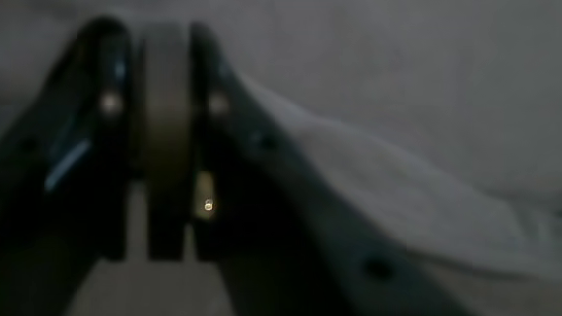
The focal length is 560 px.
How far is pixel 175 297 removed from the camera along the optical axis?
0.199 meters

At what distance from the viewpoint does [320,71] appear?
22.3cm

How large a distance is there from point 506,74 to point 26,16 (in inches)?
7.81

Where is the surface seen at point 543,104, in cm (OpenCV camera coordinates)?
(10.9, -2.4, 26.8)

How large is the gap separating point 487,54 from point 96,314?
18.9 centimetres

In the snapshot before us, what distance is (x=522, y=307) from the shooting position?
243 millimetres

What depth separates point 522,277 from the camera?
9.48 inches

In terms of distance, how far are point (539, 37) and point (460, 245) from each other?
0.104 m

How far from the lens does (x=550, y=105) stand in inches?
10.59

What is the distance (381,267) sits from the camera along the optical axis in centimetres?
7.0

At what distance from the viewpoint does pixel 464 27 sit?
9.89 inches

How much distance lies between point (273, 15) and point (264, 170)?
0.475 feet

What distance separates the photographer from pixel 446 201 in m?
0.233

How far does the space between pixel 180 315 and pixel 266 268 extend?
0.126 m

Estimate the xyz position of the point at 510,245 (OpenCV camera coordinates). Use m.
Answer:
(0.082, 0.031, 0.238)

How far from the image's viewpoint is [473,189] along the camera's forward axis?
247 mm

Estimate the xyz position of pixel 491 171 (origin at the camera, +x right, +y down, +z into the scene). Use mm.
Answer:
(83, 4, 255)

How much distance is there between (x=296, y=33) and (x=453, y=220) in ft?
0.295
